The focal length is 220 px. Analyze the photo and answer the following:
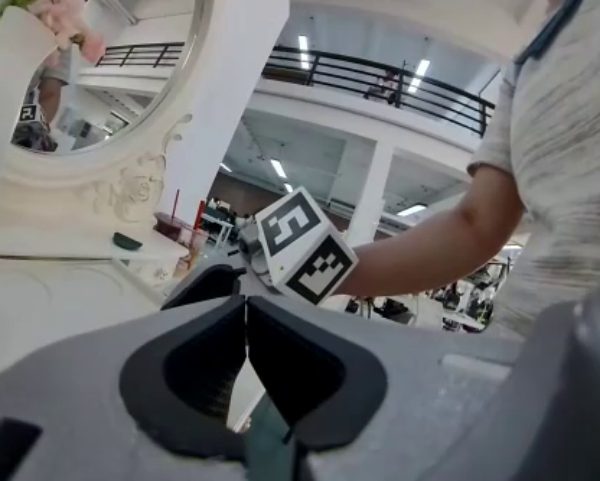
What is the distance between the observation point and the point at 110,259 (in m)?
0.268

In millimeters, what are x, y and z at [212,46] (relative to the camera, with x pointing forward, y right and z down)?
(376, -196, -477)

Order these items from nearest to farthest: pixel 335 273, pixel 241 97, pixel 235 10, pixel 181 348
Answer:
pixel 181 348, pixel 335 273, pixel 235 10, pixel 241 97

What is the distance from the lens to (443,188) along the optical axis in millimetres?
3741

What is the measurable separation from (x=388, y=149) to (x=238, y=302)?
285.7 centimetres

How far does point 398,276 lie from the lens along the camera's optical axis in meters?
0.248

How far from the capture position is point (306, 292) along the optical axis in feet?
0.618

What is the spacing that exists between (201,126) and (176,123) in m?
0.127

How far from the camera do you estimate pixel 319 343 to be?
0.075m

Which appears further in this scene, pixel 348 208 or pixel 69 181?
pixel 348 208

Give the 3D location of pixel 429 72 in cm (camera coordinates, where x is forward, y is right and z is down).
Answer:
(333.9, 272.5, -301.5)

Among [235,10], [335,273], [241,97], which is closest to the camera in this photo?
[335,273]

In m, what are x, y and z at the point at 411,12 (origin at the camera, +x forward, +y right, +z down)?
(2.458, 2.258, -3.684)

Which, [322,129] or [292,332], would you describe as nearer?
[292,332]

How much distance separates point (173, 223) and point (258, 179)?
503.6 cm

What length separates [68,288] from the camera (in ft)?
0.546

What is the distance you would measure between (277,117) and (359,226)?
177.6 cm

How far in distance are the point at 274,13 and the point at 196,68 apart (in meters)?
0.641

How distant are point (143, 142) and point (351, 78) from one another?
11.640 feet

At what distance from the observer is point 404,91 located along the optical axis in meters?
2.908

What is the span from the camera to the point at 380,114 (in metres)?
2.453

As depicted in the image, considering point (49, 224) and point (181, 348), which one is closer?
point (181, 348)

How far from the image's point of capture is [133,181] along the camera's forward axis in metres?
0.361
